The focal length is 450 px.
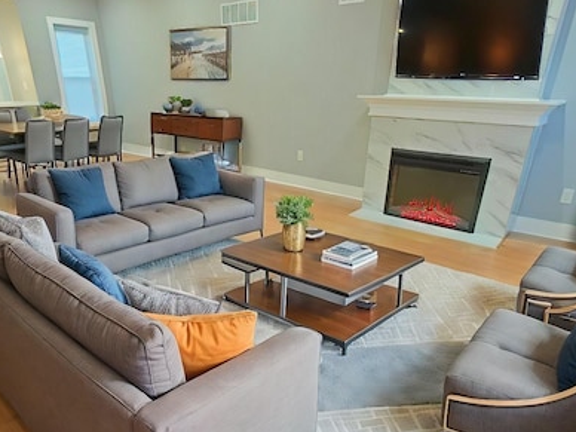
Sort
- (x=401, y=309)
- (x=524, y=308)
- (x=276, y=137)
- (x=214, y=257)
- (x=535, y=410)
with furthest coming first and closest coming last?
(x=276, y=137) → (x=214, y=257) → (x=401, y=309) → (x=524, y=308) → (x=535, y=410)

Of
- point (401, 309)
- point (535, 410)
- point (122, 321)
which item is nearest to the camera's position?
point (122, 321)

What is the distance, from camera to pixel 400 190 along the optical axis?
16.5 ft

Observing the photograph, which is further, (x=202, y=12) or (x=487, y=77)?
(x=202, y=12)

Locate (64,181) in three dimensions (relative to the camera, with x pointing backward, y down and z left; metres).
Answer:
(-3.24, -0.24, 1.64)

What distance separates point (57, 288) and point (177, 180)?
270 cm

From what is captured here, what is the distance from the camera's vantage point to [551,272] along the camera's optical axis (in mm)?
2646

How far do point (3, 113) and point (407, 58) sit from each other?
5.53m

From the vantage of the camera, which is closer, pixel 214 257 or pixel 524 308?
pixel 524 308

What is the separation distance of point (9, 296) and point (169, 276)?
6.01ft

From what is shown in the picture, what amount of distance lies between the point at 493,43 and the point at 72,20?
23.4ft

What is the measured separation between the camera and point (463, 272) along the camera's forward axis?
367 centimetres

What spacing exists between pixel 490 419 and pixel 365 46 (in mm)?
4570

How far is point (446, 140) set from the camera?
4596 mm

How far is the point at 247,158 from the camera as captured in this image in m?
6.85

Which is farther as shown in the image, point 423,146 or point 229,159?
point 229,159

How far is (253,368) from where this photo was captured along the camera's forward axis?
3.89 feet

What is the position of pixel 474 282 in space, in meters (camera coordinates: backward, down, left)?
(-3.47, 0.53, -1.43)

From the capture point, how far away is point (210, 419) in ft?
3.45

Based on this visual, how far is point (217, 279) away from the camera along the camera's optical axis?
3338 millimetres

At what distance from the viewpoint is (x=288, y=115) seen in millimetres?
6200

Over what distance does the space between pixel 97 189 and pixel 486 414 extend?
2.97 metres

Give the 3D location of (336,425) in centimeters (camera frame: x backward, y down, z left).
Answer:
(-190, 93, -21)
